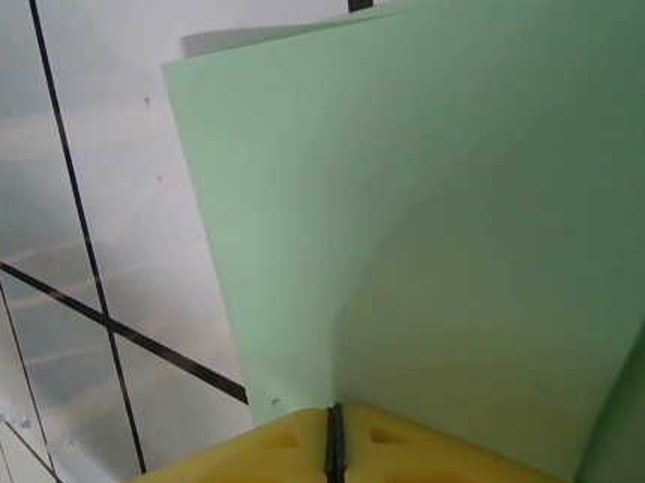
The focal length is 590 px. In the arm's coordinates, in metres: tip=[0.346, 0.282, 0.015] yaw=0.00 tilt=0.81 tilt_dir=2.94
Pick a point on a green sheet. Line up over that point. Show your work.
Green sheet: pixel (449, 191)
Where the gripper would land: (347, 430)
Offset right in the picture ≈ 0.018 m
Offset up in the picture ≈ 0.044 m
Picture right, in the arm's axes = (cos(yaw), sin(yaw)) = (cos(0.00), sin(0.00)) = (1.000, 0.000)
Picture up, in the arm's axes = (-sin(yaw), cos(yaw)) = (0.000, 1.000)
Move = offset right · picture right + offset up · picture up = 0.018 · (1.000, 0.000) + 0.044 · (0.000, 1.000) = (0.018, 0.044) m
Target = tip + move = (0.346, 0.282) + (0.018, 0.044) = (0.364, 0.326) m
Length of the move = √(0.018² + 0.044²) = 0.048 m
Lined up before the move (within 0.02 m)? 0.048 ≥ 0.02, so no
